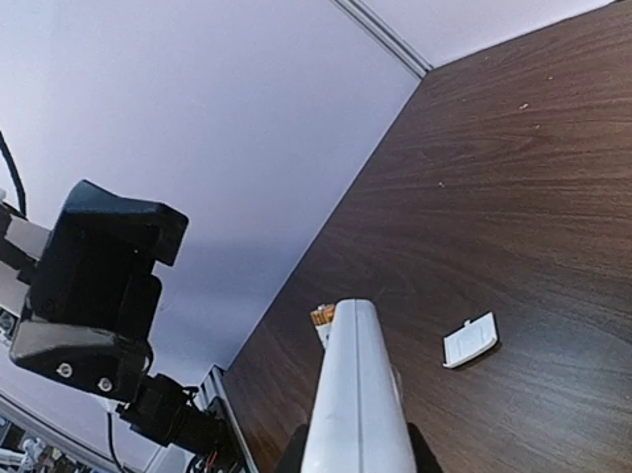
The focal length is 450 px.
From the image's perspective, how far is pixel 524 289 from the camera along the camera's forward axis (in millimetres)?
325

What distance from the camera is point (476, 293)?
1.213 feet

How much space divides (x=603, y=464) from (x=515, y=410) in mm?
80

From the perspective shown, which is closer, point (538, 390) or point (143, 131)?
point (538, 390)

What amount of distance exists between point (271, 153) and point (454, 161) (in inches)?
14.20

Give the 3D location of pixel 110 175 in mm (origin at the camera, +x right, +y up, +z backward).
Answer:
(-347, 97, -696)

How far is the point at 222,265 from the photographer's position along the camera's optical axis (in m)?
0.771

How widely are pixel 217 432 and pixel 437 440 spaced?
37.1cm

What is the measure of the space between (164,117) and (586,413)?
723 mm

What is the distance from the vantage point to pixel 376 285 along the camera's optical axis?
0.516m

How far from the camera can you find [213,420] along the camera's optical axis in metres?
0.584

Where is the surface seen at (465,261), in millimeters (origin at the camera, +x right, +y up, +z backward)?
(140, -25, -407)

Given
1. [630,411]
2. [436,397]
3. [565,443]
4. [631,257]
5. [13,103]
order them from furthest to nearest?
[13,103], [436,397], [631,257], [565,443], [630,411]

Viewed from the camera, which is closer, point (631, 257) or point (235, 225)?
point (631, 257)

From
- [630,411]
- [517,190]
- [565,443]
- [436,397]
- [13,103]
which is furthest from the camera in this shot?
[13,103]

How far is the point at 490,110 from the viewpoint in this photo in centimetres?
53.4

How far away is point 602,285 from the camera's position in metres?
0.262

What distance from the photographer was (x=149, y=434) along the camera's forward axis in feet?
1.693

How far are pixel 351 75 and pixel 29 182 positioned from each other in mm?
626

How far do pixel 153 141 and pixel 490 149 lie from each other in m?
0.535

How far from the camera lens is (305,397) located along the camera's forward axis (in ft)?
1.617

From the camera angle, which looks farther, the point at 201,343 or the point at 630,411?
the point at 201,343

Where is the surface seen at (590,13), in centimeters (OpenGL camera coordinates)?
(35.4, 28.7, -45.2)
